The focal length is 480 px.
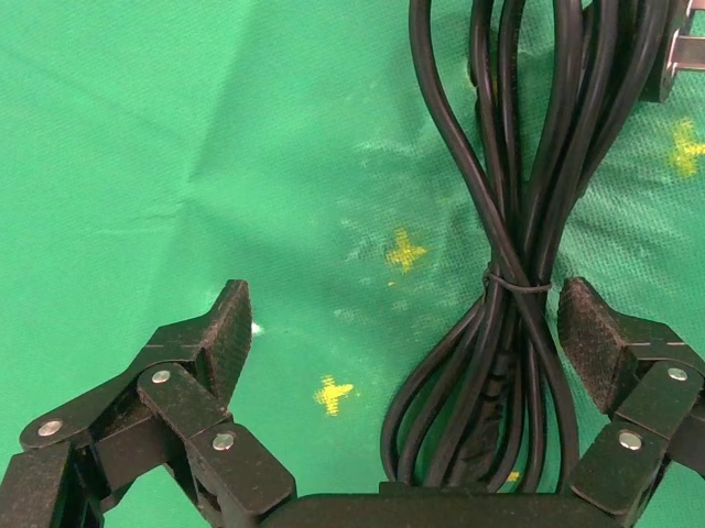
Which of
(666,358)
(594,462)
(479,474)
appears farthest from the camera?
(479,474)

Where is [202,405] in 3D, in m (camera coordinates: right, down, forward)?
(-0.030, 0.029, 0.098)

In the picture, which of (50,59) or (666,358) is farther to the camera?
(50,59)

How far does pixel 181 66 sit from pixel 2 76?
75 millimetres

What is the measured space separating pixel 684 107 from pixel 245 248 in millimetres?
145

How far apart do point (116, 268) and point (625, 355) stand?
6.96 inches

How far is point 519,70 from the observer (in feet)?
0.469

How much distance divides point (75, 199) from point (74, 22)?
63 mm

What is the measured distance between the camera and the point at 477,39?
0.135 meters

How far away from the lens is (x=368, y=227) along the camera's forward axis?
0.162 metres

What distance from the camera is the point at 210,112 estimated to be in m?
0.167

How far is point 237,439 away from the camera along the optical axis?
89 mm

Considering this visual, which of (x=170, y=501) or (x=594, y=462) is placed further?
(x=170, y=501)

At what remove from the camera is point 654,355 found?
109 mm

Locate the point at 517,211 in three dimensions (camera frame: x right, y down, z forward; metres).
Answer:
(0.050, -0.016, 0.142)

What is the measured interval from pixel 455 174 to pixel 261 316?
3.39 inches

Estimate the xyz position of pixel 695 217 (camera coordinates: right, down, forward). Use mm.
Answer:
(100, -14, 134)

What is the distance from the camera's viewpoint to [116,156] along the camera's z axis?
0.180m

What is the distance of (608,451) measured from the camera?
8.0 cm

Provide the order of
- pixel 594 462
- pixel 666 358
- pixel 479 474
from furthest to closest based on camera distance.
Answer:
pixel 479 474, pixel 666 358, pixel 594 462

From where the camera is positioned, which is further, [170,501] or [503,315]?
[170,501]

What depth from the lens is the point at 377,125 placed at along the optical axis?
154mm

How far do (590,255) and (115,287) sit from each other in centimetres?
17.4
